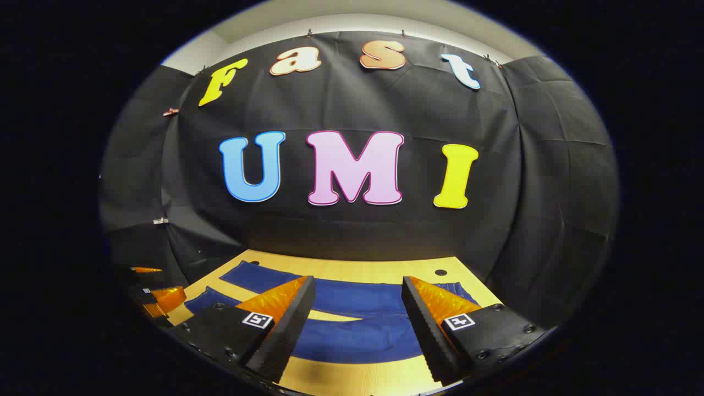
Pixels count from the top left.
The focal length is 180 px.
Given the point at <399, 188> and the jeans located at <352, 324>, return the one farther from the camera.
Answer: point at <399, 188>
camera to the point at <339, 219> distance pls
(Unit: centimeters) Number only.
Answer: 66.2
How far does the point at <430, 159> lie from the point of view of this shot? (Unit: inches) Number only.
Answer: 22.8
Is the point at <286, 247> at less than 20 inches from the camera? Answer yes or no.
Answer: No.
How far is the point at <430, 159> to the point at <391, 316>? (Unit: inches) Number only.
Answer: 23.6
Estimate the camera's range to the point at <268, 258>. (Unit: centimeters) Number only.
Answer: 70.6
